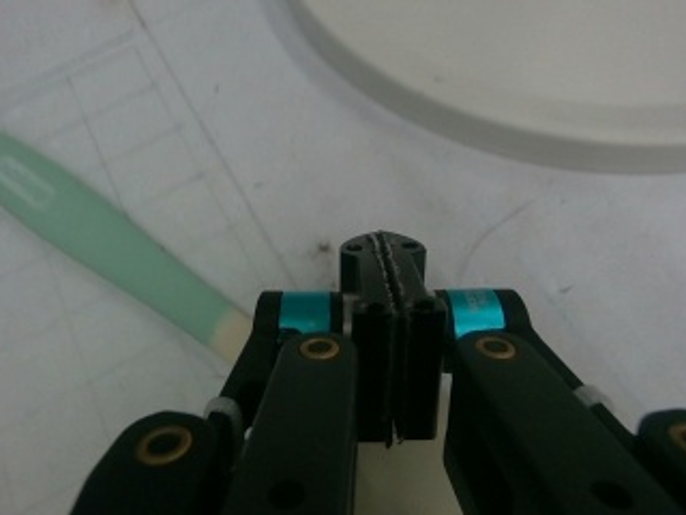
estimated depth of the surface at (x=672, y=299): 10.8 cm
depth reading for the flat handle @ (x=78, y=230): 12.6 cm
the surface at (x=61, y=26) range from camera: 15.8 cm
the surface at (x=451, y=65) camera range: 12.5 cm
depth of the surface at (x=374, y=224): 12.1 cm
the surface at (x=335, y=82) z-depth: 14.0 cm
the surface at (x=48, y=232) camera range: 12.7 cm
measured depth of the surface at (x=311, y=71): 14.2 cm
